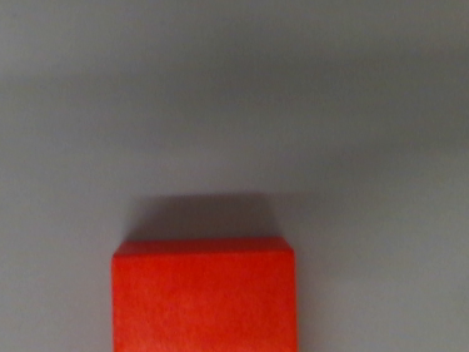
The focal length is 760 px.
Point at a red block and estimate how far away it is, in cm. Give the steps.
Location: (203, 308)
Edge pixels: (114, 338), (295, 333)
Apparent size = √((295 - 114)² + (338 - 333)²) = 181 px
Actual size ≈ 4.3 cm
Distance = focal length · actual size / apparent size = 760 · 4.3 / 181 = 18.1 cm
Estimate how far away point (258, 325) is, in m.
0.183
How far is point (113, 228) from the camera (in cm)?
20.1
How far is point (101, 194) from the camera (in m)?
0.200
